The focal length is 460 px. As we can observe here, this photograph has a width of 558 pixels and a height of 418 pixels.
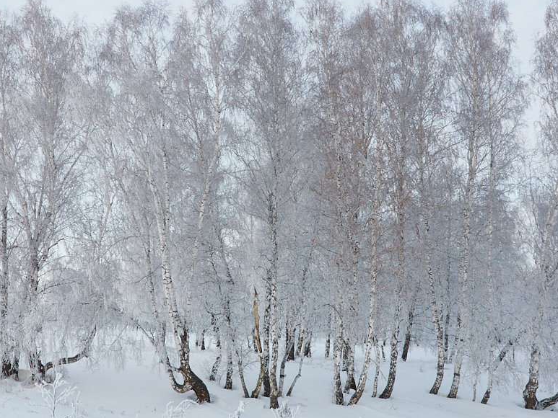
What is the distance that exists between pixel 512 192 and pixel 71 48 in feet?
45.5

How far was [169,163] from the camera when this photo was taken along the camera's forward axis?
12102 millimetres

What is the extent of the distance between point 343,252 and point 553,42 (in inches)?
361

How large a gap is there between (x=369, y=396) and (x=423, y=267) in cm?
439

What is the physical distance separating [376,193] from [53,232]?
8.58m

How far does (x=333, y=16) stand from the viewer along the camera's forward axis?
1279 centimetres

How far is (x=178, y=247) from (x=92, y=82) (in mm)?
5030

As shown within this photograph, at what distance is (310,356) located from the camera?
2192 centimetres

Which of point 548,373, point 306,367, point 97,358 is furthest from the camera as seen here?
point 306,367

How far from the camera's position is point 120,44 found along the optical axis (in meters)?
12.3

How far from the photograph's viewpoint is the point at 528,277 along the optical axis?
45.0 feet

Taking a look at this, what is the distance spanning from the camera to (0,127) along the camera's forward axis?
1208cm

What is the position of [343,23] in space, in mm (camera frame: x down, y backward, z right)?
(-5114, -12972, 1766)

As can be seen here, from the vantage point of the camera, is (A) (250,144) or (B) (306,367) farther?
(B) (306,367)

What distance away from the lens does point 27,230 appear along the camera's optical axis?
11.8m

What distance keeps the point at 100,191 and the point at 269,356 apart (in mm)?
6356

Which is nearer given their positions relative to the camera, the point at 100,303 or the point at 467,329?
the point at 100,303

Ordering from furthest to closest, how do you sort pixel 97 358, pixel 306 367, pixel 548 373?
pixel 306 367, pixel 548 373, pixel 97 358

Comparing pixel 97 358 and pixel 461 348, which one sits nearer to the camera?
pixel 97 358

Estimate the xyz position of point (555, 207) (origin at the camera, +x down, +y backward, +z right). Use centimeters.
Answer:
(-1, -1337, 795)

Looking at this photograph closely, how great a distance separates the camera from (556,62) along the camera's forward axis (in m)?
13.9

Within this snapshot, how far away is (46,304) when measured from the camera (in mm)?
11002

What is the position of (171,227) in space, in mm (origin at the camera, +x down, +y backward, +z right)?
(509, -12387, -2940)
